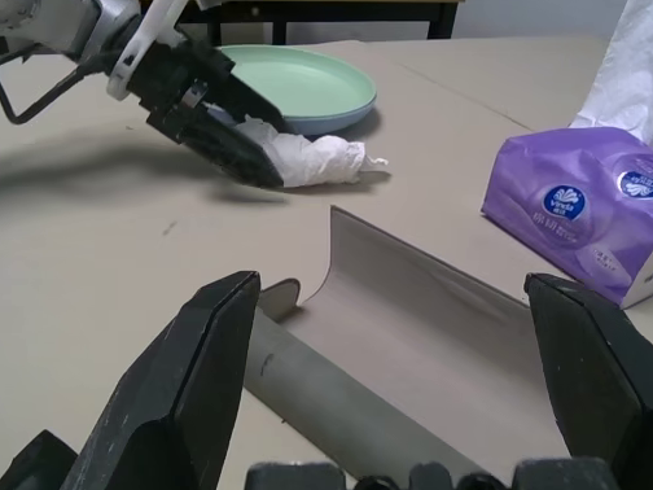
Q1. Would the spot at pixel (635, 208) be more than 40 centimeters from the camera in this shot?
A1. No.

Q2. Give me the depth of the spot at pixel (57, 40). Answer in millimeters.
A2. Approximately 328 millimeters.

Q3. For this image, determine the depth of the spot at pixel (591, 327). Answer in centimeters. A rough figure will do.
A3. Approximately 9 centimeters.

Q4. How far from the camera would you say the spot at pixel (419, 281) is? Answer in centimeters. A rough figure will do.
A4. Approximately 25 centimeters.

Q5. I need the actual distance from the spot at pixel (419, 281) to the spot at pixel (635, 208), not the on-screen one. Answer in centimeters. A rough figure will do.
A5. Approximately 14 centimeters.

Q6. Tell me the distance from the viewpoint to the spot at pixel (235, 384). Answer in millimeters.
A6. Approximately 109 millimeters.

